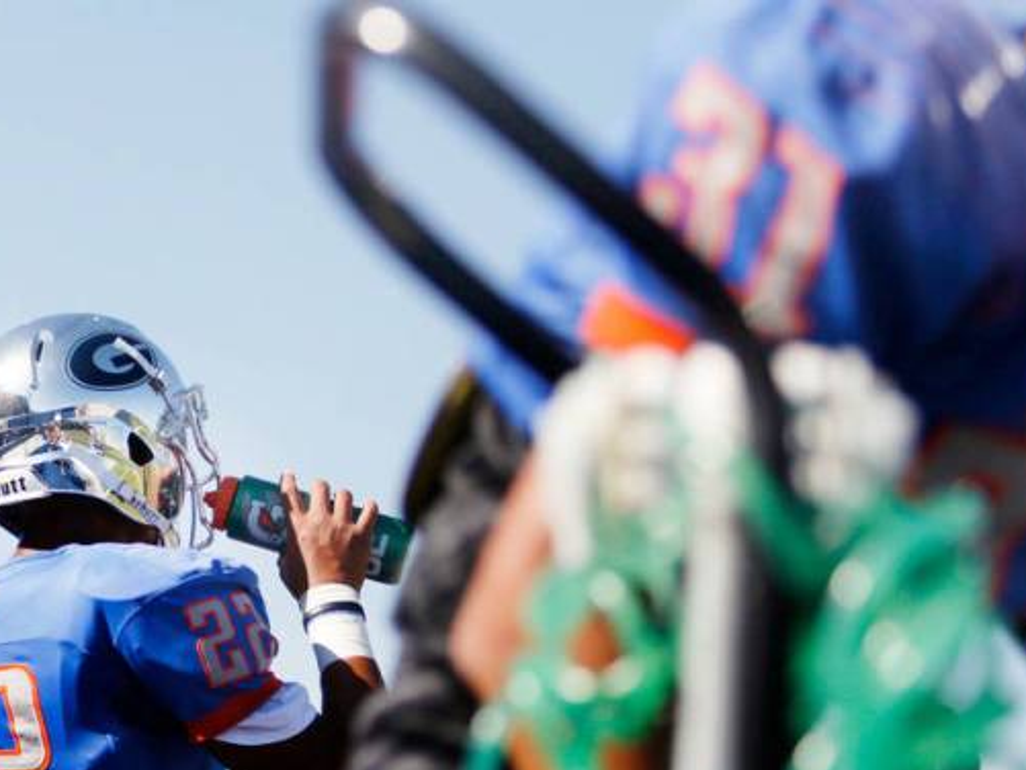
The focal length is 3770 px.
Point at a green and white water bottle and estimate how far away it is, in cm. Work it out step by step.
Position in the image: (271, 527)
Edge pixels: (207, 498), (406, 553)
Span in the image = √((406 − 207)² + (553 − 498)²) = 206 px
Real span ≈ 23.7 cm
Depth = focal length × real span / span in the image = 3770 × 23.7 / 206 = 433.7 cm
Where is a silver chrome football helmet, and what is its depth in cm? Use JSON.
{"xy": [87, 422], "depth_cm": 412.9}
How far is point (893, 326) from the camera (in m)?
2.14
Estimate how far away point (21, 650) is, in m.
3.74
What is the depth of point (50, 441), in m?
4.10
